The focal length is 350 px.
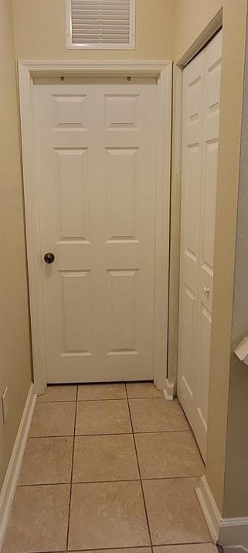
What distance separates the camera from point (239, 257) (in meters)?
1.14

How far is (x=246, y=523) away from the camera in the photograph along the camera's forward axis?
1407 millimetres

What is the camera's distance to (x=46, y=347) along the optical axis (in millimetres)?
2283

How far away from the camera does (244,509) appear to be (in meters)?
1.40

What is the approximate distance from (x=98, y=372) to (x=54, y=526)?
3.14 feet

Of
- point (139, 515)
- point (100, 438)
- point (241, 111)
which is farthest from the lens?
point (100, 438)

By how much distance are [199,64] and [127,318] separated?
4.91 ft

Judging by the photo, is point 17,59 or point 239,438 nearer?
point 239,438

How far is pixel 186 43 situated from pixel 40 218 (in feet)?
3.97

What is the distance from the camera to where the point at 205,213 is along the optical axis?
1572 millimetres

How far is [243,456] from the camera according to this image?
1.34 meters

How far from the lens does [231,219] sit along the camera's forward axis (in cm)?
114

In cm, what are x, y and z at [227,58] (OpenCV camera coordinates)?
(34, -73, 108)

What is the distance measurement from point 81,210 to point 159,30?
108cm

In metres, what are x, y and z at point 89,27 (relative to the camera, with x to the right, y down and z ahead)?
(-0.19, -1.34, 1.71)

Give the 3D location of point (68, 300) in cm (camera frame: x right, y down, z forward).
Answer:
(-35, 13, 221)

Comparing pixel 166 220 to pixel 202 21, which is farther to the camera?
pixel 166 220

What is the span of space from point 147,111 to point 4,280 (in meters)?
1.24

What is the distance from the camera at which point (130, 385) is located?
7.86ft

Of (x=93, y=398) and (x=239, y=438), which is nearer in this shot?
(x=239, y=438)

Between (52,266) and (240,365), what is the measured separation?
128 centimetres

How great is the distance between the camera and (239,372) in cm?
124

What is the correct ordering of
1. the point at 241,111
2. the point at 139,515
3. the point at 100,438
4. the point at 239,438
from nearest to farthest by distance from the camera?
1. the point at 241,111
2. the point at 239,438
3. the point at 139,515
4. the point at 100,438
